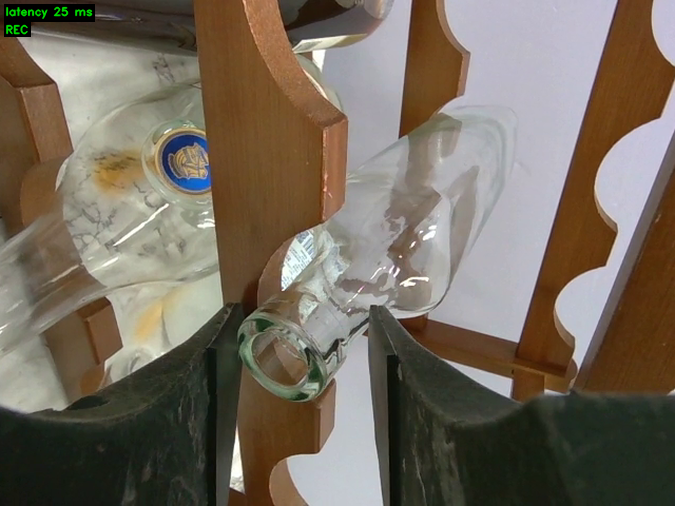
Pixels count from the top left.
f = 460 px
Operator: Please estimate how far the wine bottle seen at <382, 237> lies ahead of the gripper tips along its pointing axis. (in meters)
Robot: 0.033 m
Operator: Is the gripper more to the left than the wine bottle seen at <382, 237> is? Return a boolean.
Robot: True
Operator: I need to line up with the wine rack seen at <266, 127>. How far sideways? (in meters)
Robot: Left: 0.010 m
